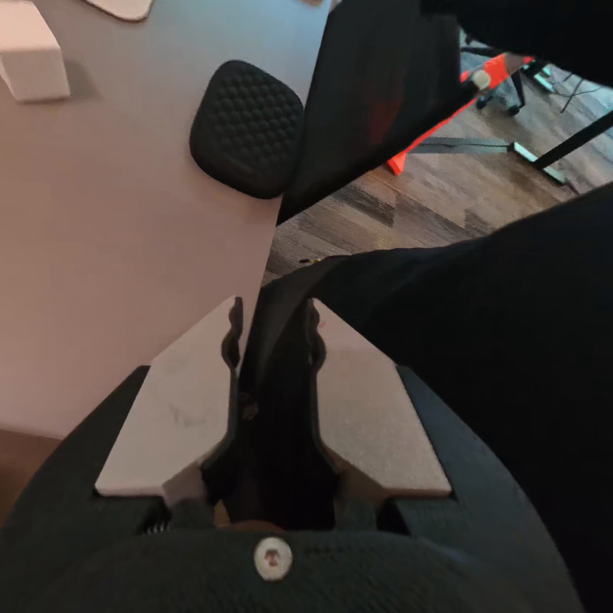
How much distance separates the camera from the spot at (565,53)? 10.6 inches
What's the camera's distance to the spot at (234,177)? 14.9 inches
Does the gap between the lens and the spot at (518,153) exceed 230 inches? Answer yes or no. no
What's the 3D distance the spot at (191,574) to the spot at (565,53)? 14.6 inches
How much farther from the camera is the spot at (281,236) than the spot at (297,545)? 52.9 inches
whats closer to the camera the spot at (521,273) or the spot at (191,574) the spot at (191,574)
